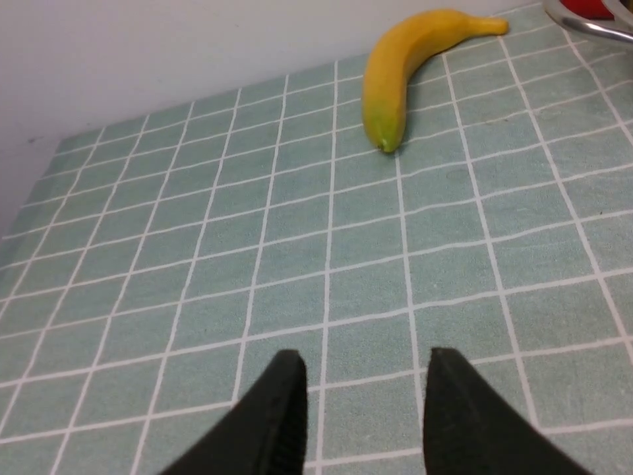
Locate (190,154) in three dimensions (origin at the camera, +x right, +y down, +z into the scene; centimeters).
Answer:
(-10.4, -7.0, 50.6)

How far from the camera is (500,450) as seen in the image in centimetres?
7.8

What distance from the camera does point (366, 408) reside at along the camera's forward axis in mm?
273

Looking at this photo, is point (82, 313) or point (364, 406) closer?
point (364, 406)

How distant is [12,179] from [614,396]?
24.26 inches

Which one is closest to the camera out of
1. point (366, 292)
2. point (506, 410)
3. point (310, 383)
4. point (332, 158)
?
point (506, 410)

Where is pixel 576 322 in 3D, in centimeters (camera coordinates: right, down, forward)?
(12.1, 3.9, 27.0)

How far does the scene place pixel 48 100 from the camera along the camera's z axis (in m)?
0.587

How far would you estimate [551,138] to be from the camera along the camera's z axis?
0.370 m

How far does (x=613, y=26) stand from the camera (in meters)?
0.299

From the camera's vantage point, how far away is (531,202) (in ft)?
1.098

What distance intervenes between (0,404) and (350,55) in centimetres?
38.9

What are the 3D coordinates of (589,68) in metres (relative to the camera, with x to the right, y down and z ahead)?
(0.191, -0.118, 0.410)

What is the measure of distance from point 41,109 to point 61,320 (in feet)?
0.930

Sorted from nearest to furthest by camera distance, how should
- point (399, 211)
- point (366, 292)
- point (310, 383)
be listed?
point (310, 383) → point (366, 292) → point (399, 211)

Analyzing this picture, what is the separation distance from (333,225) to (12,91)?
0.381m

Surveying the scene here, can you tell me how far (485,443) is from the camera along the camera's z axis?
0.080 metres

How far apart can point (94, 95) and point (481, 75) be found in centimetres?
36.1

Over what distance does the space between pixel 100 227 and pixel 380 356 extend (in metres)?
0.269

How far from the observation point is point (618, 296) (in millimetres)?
273

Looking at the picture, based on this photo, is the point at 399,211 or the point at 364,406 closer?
the point at 364,406

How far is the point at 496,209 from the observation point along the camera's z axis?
34.0 cm

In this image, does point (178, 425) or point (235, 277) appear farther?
point (235, 277)
